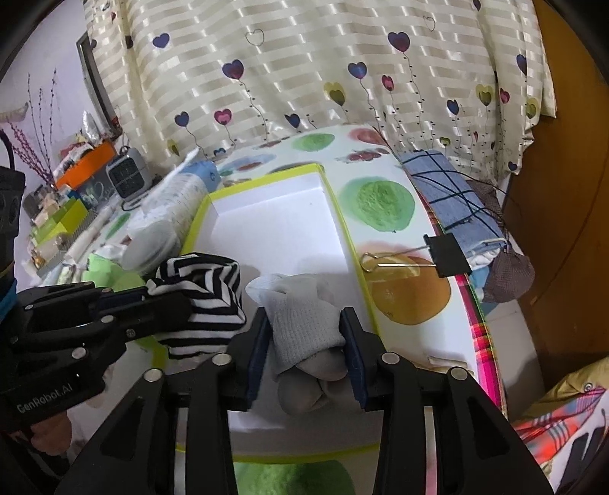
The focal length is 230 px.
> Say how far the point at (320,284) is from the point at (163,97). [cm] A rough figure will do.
71
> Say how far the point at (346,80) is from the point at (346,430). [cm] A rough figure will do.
66
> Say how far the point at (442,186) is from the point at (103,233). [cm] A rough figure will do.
87
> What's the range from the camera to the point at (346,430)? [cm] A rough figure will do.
11
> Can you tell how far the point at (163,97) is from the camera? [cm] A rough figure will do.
47
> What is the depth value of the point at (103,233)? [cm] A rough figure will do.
43
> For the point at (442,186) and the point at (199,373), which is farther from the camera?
point at (442,186)
